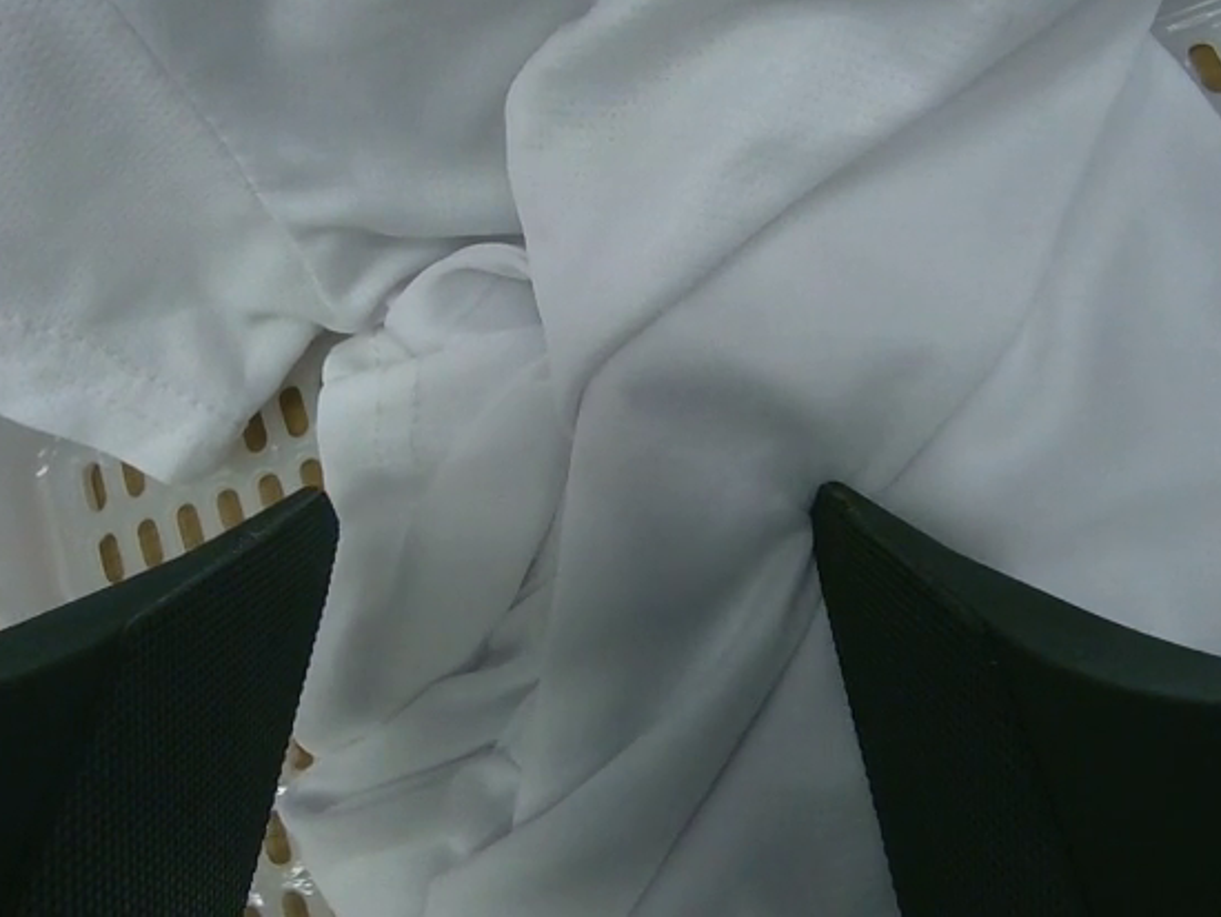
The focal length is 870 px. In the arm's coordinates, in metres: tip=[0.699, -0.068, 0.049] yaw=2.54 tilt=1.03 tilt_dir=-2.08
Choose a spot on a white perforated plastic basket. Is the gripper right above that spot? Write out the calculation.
White perforated plastic basket: pixel (12, 522)
Going straight down, the gripper lands at: (567, 504)
Gap right in the picture ≈ -0.114 m
Gap up in the picture ≈ -0.002 m
Picture right, in the arm's axes = (cos(yaw), sin(yaw)) = (cos(2.54), sin(2.54)) = (-0.824, 0.566)
Picture up, in the arm's axes = (-sin(yaw), cos(yaw)) = (-0.566, -0.824)
Move = gap right * picture right + gap up * picture up = -0.114 * (-0.824, 0.566) + (-0.002) * (-0.566, -0.824) = (0.095, -0.063) m
Target = tip + move = (0.699, -0.068) + (0.095, -0.063) = (0.794, -0.131) m
Length of the move = sqrt(0.095^2 + (-0.063)^2) = 0.114 m
Lined up (within 0.02 m)? 0.114 >= 0.02, so no
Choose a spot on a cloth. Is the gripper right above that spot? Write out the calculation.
Cloth: pixel (709, 185)
Going straight down, the gripper lands at: (567, 504)
Gap right in the picture ≈ 0.027 m
Gap up in the picture ≈ 0.042 m
Picture right, in the arm's axes = (cos(yaw), sin(yaw)) = (cos(2.54), sin(2.54)) = (-0.824, 0.566)
Picture up, in the arm's axes = (-sin(yaw), cos(yaw)) = (-0.566, -0.824)
Move = gap right * picture right + gap up * picture up = 0.027 * (-0.824, 0.566) + 0.042 * (-0.566, -0.824) = (-0.046, -0.019) m
Target = tip + move = (0.699, -0.068) + (-0.046, -0.019) = (0.653, -0.087) m
Length of the move = sqrt((-0.046)^2 + (-0.019)^2) = 0.050 m
Lined up (within 0.02 m)? 0.050 >= 0.02, so no
